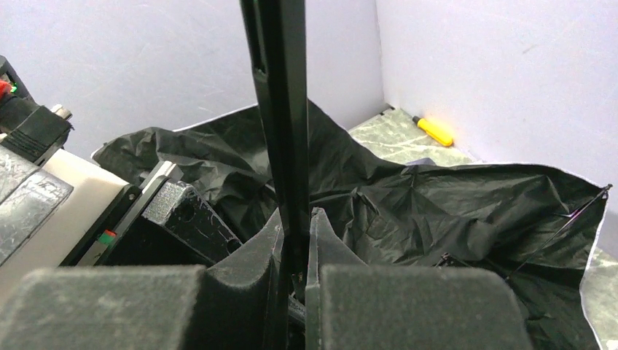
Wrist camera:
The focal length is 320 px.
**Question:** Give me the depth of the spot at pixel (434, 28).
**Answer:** Approximately 48.8 centimetres

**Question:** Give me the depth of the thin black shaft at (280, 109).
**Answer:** Approximately 7.0 centimetres

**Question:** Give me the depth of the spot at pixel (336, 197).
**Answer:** Approximately 42.2 centimetres

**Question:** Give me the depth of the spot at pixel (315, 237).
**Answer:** Approximately 10.2 centimetres

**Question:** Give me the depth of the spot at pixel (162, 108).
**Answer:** Approximately 53.7 centimetres

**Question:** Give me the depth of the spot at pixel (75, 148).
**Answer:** Approximately 51.3 centimetres

